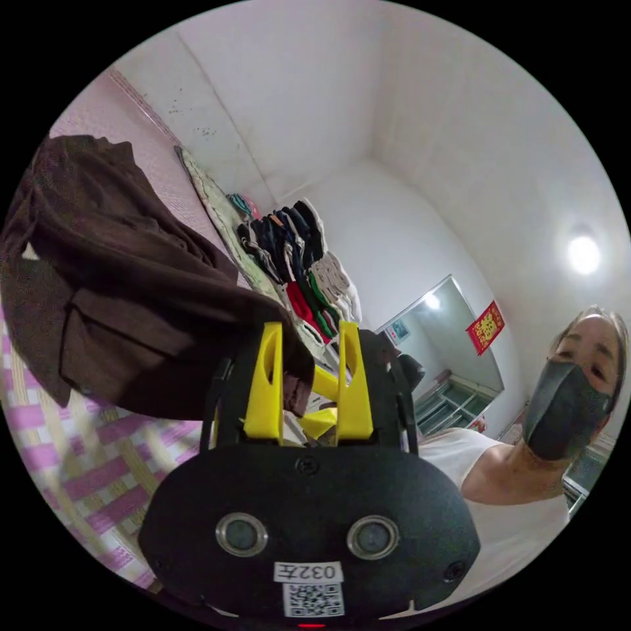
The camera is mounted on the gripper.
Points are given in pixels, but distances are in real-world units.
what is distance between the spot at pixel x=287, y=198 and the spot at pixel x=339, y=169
approx 845 millimeters
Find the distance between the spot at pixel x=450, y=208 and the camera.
Around 1618 millimeters.
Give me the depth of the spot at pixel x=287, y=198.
Roughly 2098 millimeters from the viewpoint.
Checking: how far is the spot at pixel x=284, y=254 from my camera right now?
Looks like 1037 millimeters.
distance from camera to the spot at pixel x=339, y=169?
2015 millimeters, roughly.
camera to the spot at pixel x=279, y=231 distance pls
958 millimeters, roughly.
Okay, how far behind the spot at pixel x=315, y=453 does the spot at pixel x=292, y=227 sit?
Just about 903 millimeters.
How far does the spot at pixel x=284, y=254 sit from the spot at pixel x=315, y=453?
The distance is about 1100 millimeters.
